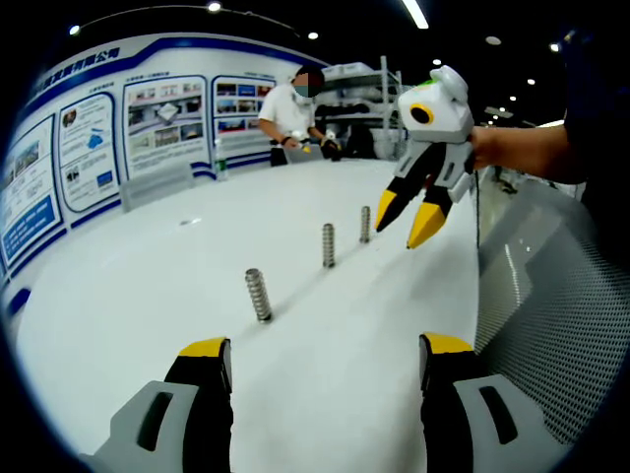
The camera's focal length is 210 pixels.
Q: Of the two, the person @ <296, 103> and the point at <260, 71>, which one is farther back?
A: The point at <260, 71>.
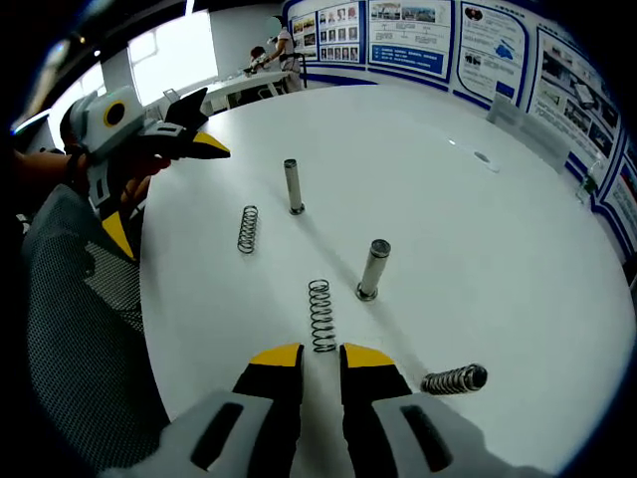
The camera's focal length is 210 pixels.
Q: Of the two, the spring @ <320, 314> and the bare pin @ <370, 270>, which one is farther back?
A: The spring.
